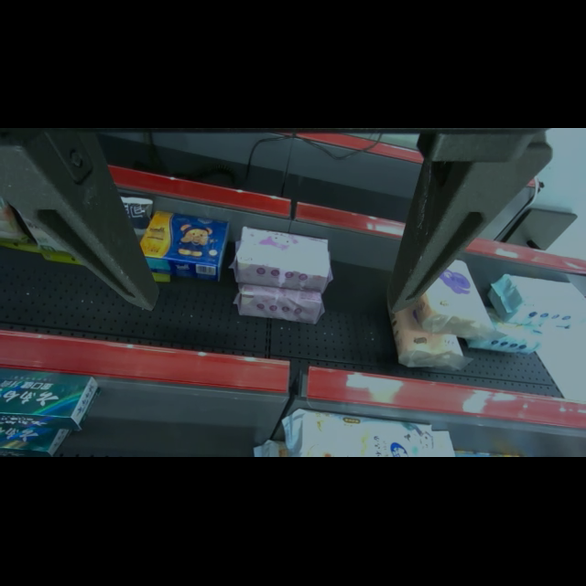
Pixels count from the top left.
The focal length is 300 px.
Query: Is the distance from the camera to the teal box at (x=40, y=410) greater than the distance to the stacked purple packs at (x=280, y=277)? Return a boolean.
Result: false
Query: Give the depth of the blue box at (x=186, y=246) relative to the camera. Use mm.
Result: About 603 millimeters.
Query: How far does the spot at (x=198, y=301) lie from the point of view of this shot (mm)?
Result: It's roughly 811 millimeters from the lens.
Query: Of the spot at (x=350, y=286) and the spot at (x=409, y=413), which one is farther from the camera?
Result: The spot at (x=350, y=286) is farther.
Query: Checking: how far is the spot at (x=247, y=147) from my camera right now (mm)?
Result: Estimated at 887 millimeters.
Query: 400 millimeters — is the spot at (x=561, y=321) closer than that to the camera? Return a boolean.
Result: false
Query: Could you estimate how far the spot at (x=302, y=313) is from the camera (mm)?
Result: About 748 millimeters from the camera.
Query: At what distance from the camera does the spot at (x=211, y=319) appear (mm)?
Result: 785 millimeters from the camera.
